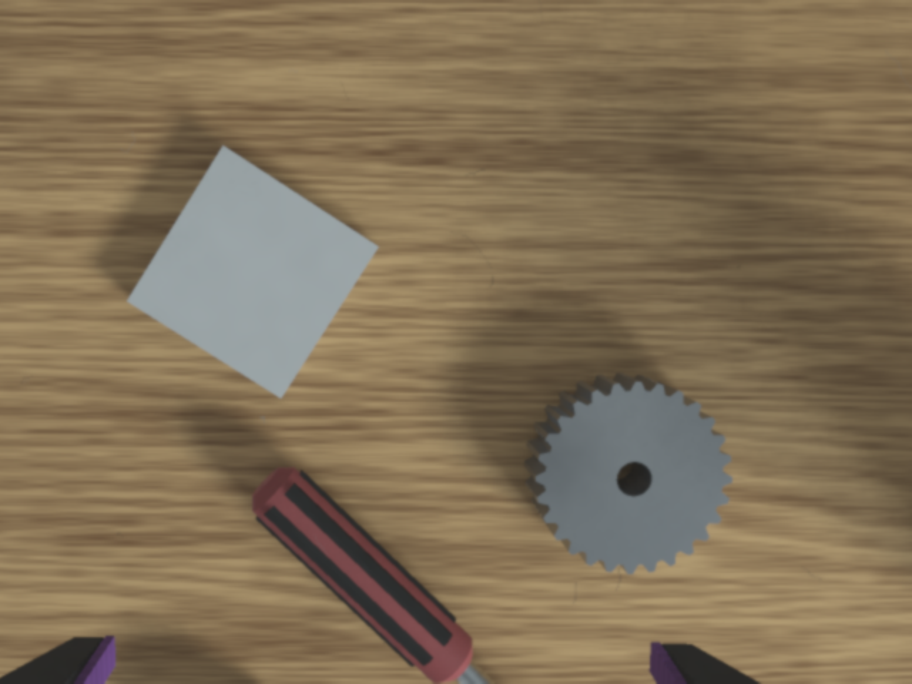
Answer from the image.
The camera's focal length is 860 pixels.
What is the forward (approach-axis) distance from the jaw tips to the screwdriver? [inches] Answer in a sentence.
Along the gripper's pointing direction, the screwdriver lies ahead of the fingertips by 2.4 inches.
What is the forward (approach-axis) distance from the jaw tips to the tile? [inches] Answer in a sentence.
Along the gripper's pointing direction, the tile lies ahead of the fingertips by 2.8 inches.
What is the forward (approach-axis) distance from the jaw tips to the gear? [inches] Answer in a sentence.
Along the gripper's pointing direction, the gear lies ahead of the fingertips by 2.5 inches.
What is the forward (approach-axis) distance from the jaw tips to the surface at <324, 395>? [inches] Answer in a sentence.
Along the gripper's pointing direction, the surface at <324, 395> lies ahead of the fingertips by 3.1 inches.
What is the forward (approach-axis) distance from the jaw tips to the surface at <597, 542>? [inches] Answer in a sentence.
Along the gripper's pointing direction, the surface at <597, 542> lies ahead of the fingertips by 2.5 inches.
L/R offset to the gear from the tips? [inches] Answer in a sentence.
The TCP must translate sideways to align with the gear, by 2.8 inches to the right.
